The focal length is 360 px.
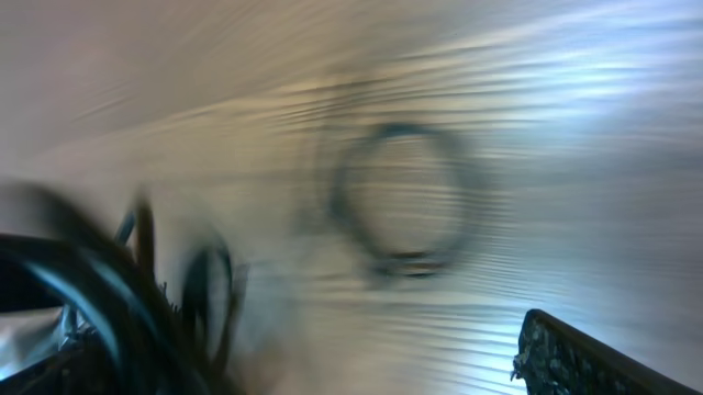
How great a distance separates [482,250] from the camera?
0.759 ft

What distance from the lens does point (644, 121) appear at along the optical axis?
0.171 meters

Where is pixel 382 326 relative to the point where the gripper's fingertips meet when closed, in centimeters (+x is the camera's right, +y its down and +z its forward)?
(2.8, 7.3, 19.8)

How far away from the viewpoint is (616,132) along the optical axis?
179 millimetres

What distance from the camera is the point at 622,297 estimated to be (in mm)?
191

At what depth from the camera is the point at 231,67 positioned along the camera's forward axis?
1.118 ft

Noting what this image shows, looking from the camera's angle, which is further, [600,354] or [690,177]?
[690,177]

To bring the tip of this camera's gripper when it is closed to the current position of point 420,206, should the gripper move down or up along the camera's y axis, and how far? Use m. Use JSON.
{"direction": "up", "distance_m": 0.027}

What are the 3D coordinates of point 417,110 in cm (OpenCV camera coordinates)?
(4.7, -5.7, 23.9)

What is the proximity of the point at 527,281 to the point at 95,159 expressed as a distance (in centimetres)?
65.3

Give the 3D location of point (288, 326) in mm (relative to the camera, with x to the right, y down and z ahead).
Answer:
(-62, 135, 367)

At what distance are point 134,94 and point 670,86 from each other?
53.1 centimetres

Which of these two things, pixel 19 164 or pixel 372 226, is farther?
pixel 19 164

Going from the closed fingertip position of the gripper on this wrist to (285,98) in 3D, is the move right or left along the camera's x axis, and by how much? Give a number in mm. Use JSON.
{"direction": "left", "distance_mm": 54}

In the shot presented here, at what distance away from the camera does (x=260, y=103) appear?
32.6cm

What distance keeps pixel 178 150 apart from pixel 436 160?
0.323 m

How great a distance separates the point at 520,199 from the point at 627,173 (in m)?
0.053

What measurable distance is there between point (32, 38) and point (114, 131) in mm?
328

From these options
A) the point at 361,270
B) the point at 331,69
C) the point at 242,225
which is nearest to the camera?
the point at 331,69

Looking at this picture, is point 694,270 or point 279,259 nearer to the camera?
point 694,270

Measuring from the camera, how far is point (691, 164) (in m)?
0.165

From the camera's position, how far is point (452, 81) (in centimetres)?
22.2

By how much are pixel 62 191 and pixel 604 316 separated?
2.951ft

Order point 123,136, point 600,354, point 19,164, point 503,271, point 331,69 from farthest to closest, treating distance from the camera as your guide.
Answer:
point 19,164 → point 123,136 → point 331,69 → point 503,271 → point 600,354

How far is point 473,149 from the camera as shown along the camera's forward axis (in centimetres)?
22.2

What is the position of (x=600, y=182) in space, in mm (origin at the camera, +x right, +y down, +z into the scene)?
(133, -7, 187)

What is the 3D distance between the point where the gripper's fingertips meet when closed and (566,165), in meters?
0.164
